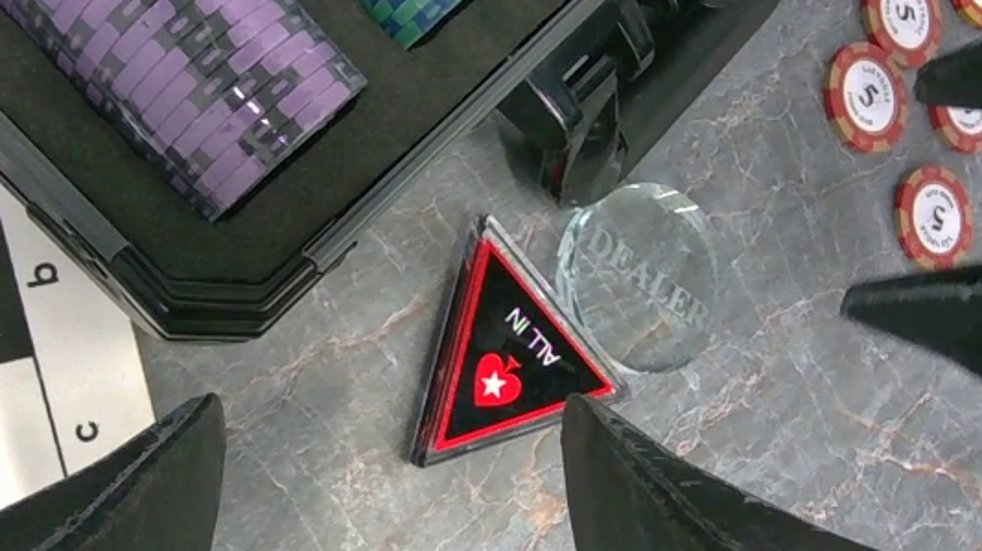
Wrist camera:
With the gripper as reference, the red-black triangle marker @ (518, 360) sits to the right.
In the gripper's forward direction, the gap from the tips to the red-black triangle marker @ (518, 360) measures 2 inches.
